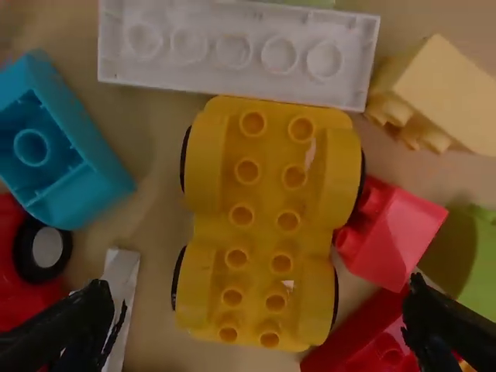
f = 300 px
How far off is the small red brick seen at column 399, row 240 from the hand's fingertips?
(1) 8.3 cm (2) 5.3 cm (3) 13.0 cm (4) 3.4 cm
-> (2)
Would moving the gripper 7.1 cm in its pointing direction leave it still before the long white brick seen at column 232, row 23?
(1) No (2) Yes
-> (1)
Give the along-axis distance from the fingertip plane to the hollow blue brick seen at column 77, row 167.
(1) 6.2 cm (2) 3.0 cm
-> (2)
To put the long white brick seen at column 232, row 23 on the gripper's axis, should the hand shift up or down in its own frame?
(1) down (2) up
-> (2)
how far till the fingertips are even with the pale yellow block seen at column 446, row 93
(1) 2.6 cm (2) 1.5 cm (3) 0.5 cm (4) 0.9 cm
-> (1)
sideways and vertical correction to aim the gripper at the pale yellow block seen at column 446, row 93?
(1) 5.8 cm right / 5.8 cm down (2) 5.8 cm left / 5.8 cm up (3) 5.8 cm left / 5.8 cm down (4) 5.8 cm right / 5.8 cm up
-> (4)
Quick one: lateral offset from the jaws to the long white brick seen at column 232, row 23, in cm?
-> 0.8 cm left
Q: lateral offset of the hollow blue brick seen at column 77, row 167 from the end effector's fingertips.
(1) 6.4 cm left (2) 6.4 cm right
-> (1)
